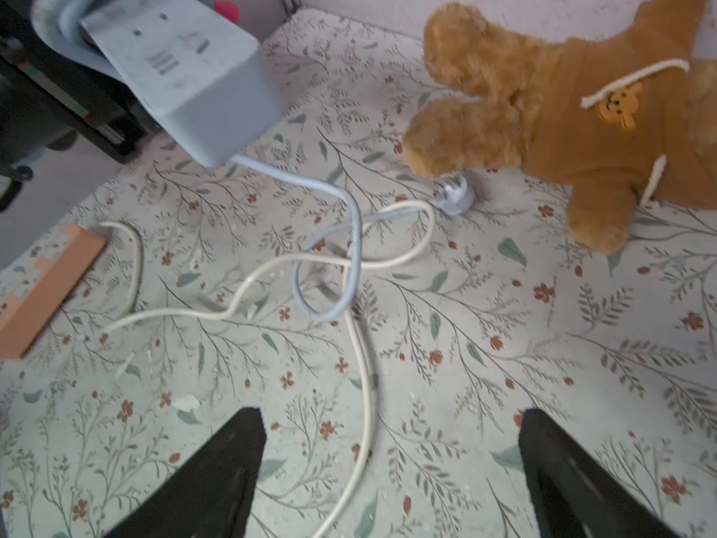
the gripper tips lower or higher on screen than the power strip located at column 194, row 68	Lower
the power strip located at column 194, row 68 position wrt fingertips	Left: 0.072 m, up: 0.090 m, forward: 0.065 m
